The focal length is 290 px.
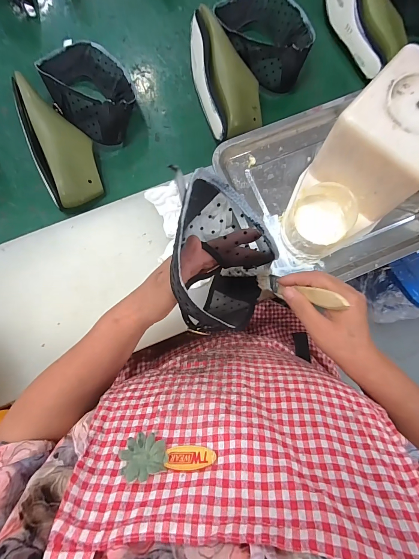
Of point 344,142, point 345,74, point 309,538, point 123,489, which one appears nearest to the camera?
point 309,538

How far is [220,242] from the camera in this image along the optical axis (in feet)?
0.95

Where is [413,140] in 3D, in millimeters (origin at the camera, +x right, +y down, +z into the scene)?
(230, -156, 330)

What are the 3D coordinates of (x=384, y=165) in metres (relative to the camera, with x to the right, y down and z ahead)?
(0.207, -0.134, 0.345)

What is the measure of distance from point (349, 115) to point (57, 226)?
457 mm

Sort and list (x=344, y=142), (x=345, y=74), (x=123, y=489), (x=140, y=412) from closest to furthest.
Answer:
(x=123, y=489) → (x=140, y=412) → (x=344, y=142) → (x=345, y=74)

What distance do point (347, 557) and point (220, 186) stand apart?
0.865 ft

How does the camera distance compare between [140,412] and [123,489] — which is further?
[140,412]

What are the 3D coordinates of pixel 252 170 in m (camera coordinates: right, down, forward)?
(0.075, -0.188, 0.506)

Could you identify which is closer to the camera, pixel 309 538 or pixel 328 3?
pixel 309 538

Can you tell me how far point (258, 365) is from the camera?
0.33m

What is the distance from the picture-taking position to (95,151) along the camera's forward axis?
0.58 metres

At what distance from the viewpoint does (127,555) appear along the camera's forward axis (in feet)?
0.58

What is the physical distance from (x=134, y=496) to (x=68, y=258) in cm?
36.7

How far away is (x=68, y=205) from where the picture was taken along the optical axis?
52.5 cm

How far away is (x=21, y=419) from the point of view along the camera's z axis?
301 millimetres

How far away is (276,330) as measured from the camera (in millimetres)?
648

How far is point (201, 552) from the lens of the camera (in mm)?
183

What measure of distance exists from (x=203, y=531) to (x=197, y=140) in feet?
1.93

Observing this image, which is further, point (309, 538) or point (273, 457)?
point (273, 457)

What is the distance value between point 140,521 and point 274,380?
165 mm

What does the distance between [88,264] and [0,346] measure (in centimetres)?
17.7

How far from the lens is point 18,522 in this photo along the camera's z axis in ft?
0.59
